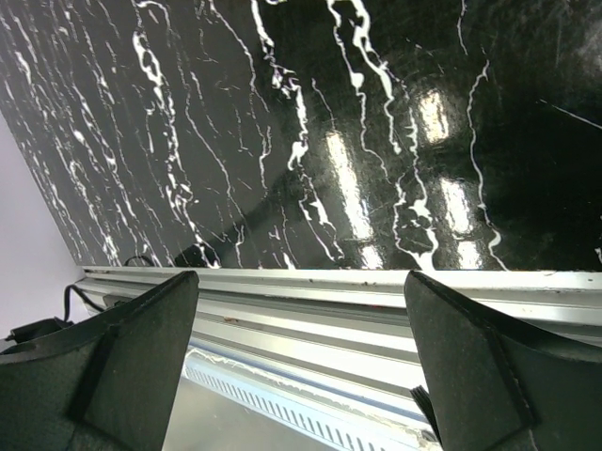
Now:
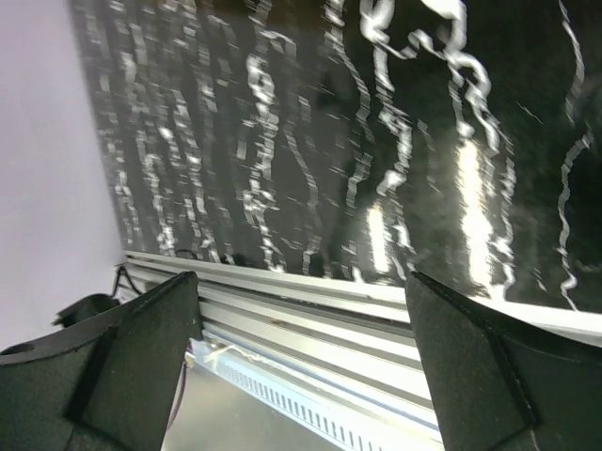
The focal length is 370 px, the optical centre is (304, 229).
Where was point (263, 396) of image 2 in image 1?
[234, 395]
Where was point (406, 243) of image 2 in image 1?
[325, 220]
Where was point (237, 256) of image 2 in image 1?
[177, 258]
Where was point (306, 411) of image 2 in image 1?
[274, 405]
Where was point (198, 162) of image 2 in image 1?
[113, 162]
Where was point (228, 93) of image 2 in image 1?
[123, 81]
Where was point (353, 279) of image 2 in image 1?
[286, 266]
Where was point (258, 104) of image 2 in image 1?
[155, 89]
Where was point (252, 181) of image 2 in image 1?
[170, 175]
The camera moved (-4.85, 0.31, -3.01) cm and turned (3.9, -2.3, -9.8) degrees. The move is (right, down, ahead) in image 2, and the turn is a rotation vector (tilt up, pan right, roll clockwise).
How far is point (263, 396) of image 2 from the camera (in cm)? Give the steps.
In image 1: (234, 395)
Lens distortion: small
Without the rotation = (234, 395) rotated by (-3.9, 2.3, 9.8) degrees = (217, 411)
Shift in x = 217 - 263 = -46 px
Pixels from centre = 217 - 304 = -87 px
Depth = (focal length · move right - pixels from centre · move ahead) / shift = (370 · (-4.85) - (-87) · (-3.01)) / (-46) = (-1794.5 - 261.87) / (-46) = -2056.37 / (-46) = 44.7 cm
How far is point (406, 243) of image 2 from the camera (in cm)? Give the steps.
In image 1: (325, 220)
Lens distortion: small
Without the rotation = (325, 220) rotated by (-3.9, 2.3, 9.8) degrees = (339, 250)
Shift in x = 339 - 406 = -67 px
Pixels from centre = 339 - 304 = 35 px
Depth = (focal length · move right - pixels from centre · move ahead) / shift = (370 · (-4.85) - 35 · (-3.01)) / (-67) = (-1794.5 - (-105.35)) / (-67) = -1689.15 / (-67) = 25.2 cm
